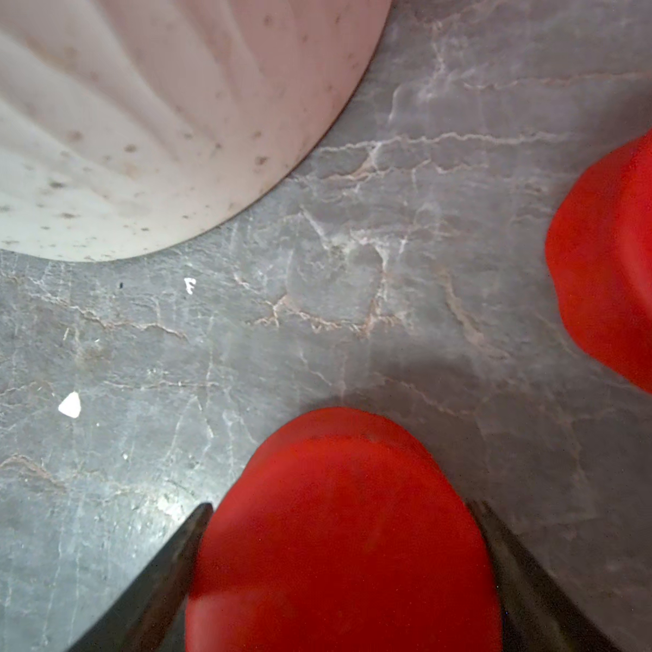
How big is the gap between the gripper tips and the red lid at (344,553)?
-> 25 mm
